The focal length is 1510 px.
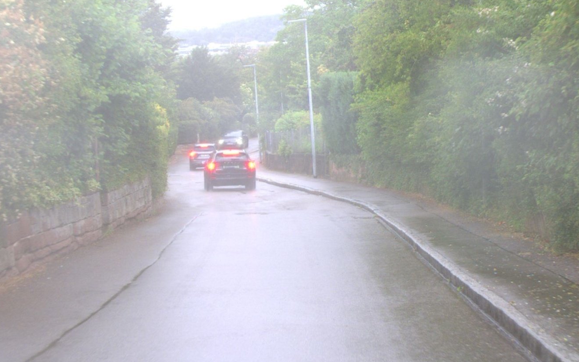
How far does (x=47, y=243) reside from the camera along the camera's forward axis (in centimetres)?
1984

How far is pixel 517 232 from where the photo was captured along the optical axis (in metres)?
24.8

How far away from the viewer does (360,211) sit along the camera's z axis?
38822 millimetres

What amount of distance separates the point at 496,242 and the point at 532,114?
4522mm

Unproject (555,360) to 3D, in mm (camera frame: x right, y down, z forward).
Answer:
(1860, 1242, 10503)

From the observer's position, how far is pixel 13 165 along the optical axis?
51.1 ft

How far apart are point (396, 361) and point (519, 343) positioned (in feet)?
5.02

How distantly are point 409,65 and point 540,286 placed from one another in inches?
803

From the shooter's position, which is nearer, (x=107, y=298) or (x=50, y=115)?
(x=107, y=298)

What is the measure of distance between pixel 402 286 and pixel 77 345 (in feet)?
20.6

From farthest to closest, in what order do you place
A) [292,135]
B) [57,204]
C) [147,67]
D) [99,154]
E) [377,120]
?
1. [292,135]
2. [377,120]
3. [147,67]
4. [99,154]
5. [57,204]

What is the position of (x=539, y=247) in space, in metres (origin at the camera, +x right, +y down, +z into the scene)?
(3.54, 0.93, 21.33)

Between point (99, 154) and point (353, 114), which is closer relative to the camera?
point (99, 154)

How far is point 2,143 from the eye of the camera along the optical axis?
15.3 m

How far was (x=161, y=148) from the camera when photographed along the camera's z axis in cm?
3350

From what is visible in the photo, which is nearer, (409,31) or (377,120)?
(409,31)

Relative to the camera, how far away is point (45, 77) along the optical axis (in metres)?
16.2

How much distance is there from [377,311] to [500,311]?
1.70m

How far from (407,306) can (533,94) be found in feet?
16.2

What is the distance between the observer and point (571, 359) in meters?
10.4

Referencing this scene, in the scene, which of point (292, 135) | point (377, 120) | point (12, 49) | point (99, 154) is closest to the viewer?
point (12, 49)

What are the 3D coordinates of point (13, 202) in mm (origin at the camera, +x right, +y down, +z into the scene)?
(-2921, 223, 16070)

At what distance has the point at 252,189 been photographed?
53.9m
